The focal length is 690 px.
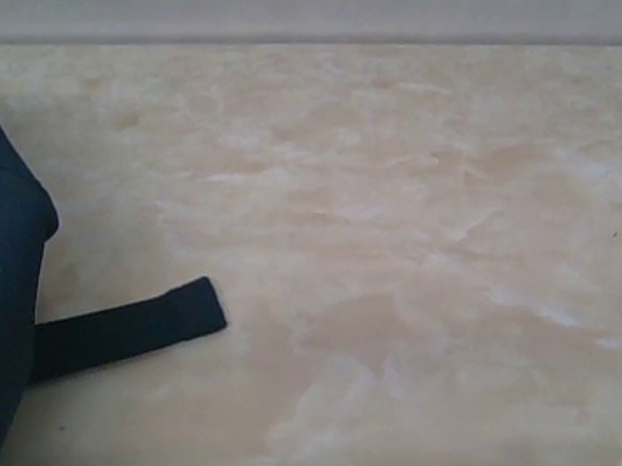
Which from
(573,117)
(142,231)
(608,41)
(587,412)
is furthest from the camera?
(608,41)

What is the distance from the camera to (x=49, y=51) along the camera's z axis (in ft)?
1.378

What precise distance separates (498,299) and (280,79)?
7.48 inches

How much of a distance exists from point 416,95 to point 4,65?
0.759 ft

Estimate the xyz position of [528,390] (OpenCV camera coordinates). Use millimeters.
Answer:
(71, 51, 215)

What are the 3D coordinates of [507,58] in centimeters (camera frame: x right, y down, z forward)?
(11.0, -9.7, 38.8)

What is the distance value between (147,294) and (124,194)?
6.6 centimetres

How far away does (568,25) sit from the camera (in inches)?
17.10

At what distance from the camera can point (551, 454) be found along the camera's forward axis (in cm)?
19.6

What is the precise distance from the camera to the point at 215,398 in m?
0.220

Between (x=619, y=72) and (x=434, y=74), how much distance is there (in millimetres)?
102

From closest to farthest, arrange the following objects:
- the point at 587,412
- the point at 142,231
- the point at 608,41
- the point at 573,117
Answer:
1. the point at 587,412
2. the point at 142,231
3. the point at 573,117
4. the point at 608,41

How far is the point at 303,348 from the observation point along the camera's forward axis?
235 millimetres

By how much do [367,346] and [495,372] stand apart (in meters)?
0.044

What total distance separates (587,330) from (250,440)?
122 mm

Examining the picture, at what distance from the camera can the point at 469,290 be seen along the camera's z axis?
252 millimetres

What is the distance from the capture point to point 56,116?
0.362 meters

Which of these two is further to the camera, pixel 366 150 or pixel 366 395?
pixel 366 150

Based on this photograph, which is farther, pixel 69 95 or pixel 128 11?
pixel 128 11

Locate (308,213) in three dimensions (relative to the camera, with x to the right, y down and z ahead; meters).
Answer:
(-0.001, -0.007, 0.292)

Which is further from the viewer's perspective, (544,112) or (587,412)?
(544,112)

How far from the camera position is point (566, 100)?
353mm

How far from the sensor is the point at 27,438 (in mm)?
213
